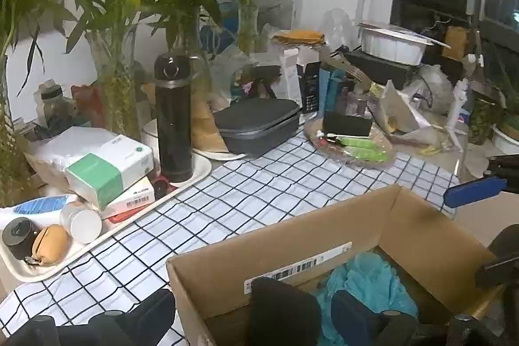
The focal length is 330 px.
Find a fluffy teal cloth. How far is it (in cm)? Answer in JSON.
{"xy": [371, 284], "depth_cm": 30.4}
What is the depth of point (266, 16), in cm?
129.4
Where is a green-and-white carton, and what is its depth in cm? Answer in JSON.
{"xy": [110, 171], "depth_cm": 48.4}
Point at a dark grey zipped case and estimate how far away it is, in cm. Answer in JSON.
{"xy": [256, 125], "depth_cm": 65.7}
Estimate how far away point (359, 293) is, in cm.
30.0
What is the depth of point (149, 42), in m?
0.96
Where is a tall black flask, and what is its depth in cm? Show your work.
Pixel: (173, 116)
Opposite edges: (156, 117), (191, 117)
Size in the image = 191 - 156 = 35 px
True size ≈ 6.2 cm
Depth = focal length × true size / size in the image = 330 × 6.2 / 35 = 58.5 cm
